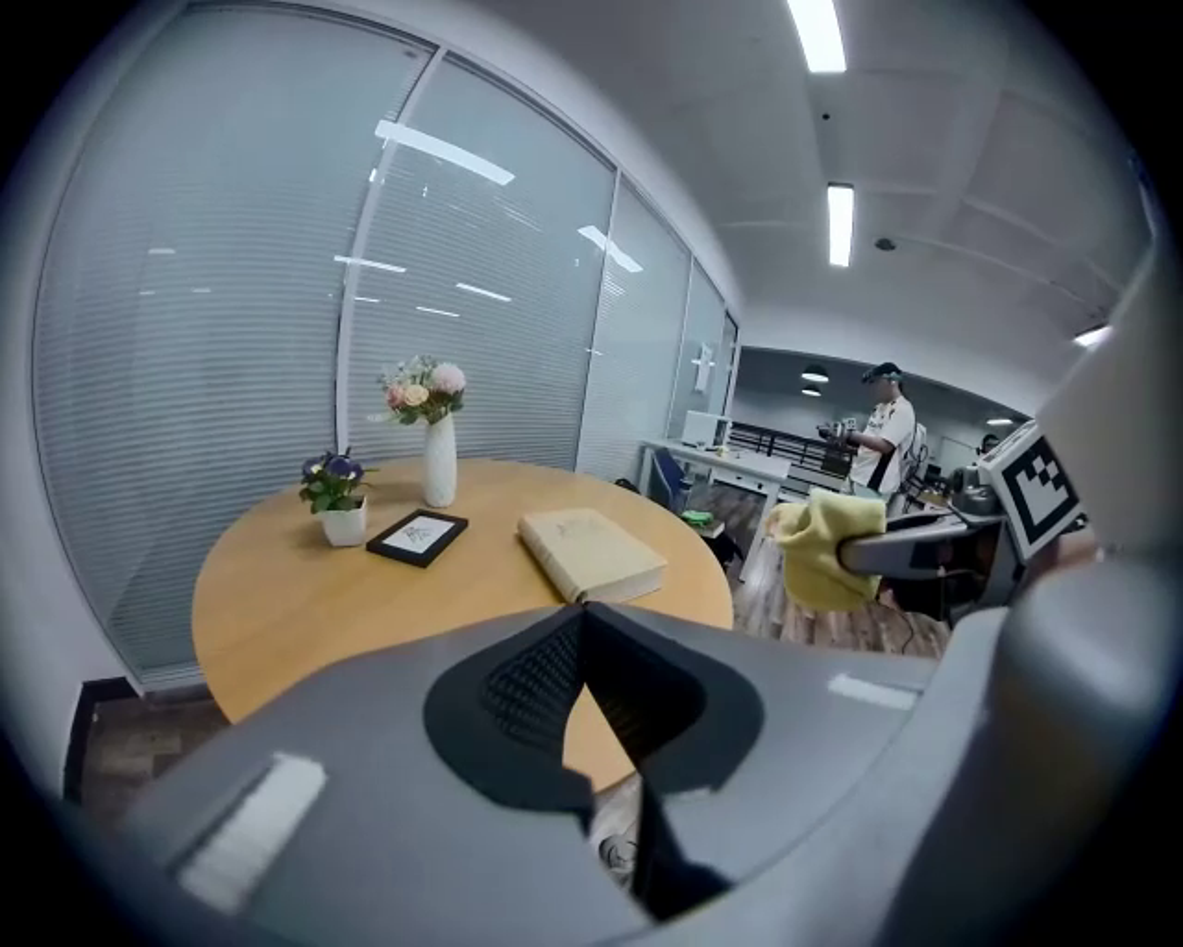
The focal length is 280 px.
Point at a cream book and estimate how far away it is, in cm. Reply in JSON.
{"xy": [588, 557], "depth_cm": 38.7}
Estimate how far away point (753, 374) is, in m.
3.860
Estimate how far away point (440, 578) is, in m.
0.352
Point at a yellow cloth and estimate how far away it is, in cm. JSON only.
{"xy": [810, 531], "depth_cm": 17.3}
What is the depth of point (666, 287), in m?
1.812
